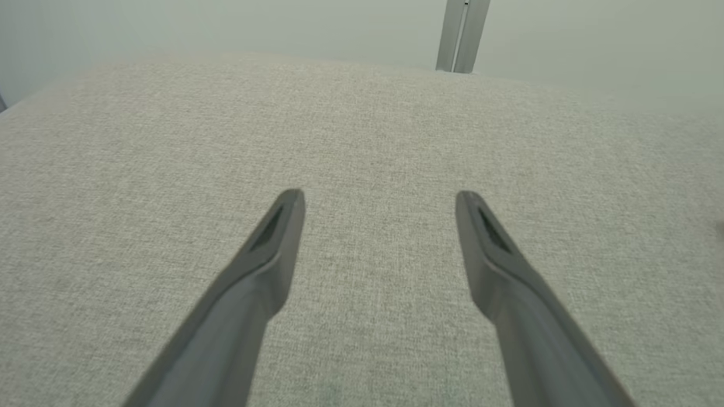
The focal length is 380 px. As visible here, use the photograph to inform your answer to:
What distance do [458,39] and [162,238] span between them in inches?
26.45

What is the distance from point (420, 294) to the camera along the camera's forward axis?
0.652 ft

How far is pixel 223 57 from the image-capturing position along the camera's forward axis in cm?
42.5

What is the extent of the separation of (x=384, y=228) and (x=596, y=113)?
269 millimetres

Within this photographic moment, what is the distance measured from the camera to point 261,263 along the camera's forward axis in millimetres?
82

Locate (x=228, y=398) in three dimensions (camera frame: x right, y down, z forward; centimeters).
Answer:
(-2.3, 3.4, 6.7)

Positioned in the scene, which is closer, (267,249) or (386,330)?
(267,249)

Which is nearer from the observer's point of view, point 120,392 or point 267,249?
point 267,249

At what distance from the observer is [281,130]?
0.979 ft

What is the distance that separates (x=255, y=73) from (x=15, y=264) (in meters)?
0.263

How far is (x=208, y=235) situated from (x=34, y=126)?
0.726 ft

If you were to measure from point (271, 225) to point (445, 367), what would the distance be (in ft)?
0.402

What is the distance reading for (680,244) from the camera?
0.226m

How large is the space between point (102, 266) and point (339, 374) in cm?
14.1

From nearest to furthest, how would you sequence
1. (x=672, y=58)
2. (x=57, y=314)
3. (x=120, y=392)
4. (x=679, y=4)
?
(x=120, y=392), (x=57, y=314), (x=679, y=4), (x=672, y=58)

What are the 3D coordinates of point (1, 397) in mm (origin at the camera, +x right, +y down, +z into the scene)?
(-154, 83, 159)

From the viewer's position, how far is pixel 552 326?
0.222 ft

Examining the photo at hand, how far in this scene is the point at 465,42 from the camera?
714 millimetres

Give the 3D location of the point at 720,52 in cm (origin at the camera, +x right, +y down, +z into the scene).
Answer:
(69.3, -29.1, 67.2)

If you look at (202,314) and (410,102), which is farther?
(410,102)

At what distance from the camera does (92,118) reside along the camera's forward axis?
1.024ft

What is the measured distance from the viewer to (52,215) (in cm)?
22.9

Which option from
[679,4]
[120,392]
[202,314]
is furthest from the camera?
[679,4]
